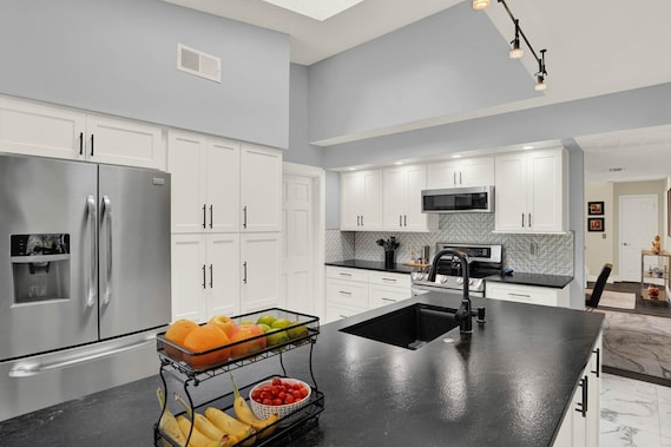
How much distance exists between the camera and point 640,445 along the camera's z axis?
2.58m

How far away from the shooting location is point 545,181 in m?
3.64

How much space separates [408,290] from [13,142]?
3704 millimetres

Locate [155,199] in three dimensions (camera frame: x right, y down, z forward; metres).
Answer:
(-1.31, -0.17, 2.80)

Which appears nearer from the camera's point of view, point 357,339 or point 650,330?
point 357,339

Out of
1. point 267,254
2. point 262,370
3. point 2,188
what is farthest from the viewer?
point 267,254

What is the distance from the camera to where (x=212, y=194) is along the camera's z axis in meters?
3.30

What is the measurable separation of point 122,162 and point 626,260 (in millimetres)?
10597

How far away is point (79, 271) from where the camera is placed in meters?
2.40

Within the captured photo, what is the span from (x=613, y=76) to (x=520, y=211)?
58.1 inches

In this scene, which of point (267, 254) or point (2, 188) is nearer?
point (2, 188)

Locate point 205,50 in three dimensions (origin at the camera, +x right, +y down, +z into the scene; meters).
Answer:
(-1.09, -1.46, 3.21)

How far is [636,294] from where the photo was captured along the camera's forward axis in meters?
7.45

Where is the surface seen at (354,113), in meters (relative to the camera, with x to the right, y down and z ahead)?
(0.23, -1.32, 4.57)

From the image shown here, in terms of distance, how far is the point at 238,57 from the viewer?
344cm

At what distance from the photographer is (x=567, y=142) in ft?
11.4

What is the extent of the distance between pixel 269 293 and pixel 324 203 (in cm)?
185

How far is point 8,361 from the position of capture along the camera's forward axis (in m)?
2.17

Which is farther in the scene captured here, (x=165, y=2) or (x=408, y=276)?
(x=408, y=276)

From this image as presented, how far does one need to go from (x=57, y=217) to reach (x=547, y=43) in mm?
3020

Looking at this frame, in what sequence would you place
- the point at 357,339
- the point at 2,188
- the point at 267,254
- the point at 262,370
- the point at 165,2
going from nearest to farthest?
the point at 262,370 → the point at 357,339 → the point at 2,188 → the point at 165,2 → the point at 267,254

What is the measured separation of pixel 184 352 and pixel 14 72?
243cm

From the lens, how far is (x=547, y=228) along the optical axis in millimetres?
3607
